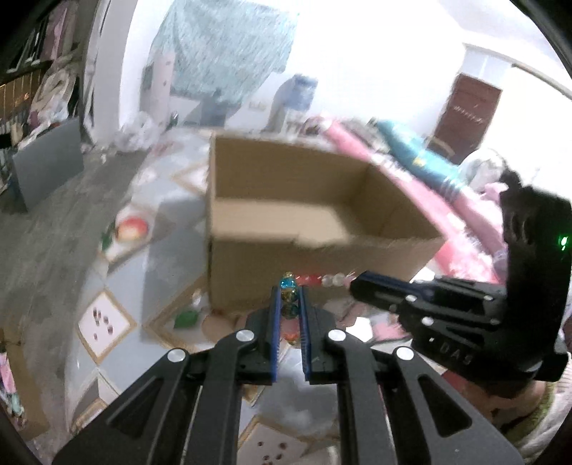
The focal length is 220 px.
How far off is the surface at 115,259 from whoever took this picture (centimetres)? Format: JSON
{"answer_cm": 22}
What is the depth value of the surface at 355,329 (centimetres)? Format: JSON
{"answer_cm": 25}
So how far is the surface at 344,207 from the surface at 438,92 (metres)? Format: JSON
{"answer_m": 3.11}
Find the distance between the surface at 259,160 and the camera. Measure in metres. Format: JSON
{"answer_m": 0.34}
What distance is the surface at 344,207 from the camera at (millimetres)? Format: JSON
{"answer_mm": 449}
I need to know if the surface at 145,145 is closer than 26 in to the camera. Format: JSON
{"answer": false}
